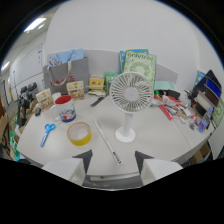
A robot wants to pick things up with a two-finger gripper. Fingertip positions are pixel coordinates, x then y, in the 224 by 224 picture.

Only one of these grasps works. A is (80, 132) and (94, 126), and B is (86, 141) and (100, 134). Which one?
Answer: A

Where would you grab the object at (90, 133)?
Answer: [[85, 132], [93, 129]]

